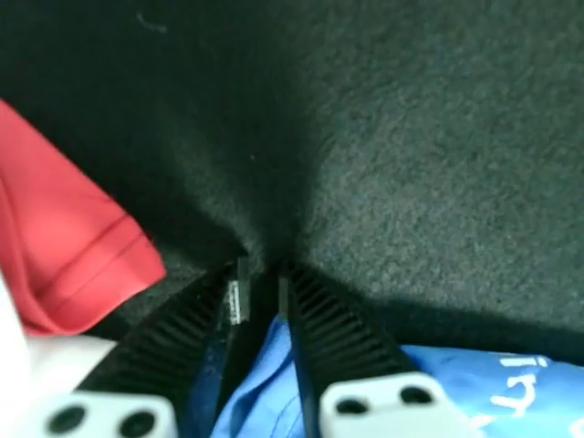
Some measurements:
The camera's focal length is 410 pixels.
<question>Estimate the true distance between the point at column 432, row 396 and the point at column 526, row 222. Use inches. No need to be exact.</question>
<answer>3in</answer>
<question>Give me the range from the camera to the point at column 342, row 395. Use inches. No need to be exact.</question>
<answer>3in</answer>
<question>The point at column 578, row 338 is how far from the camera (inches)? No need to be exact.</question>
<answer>6in</answer>
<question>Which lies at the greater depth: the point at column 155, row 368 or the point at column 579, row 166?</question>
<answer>the point at column 579, row 166</answer>
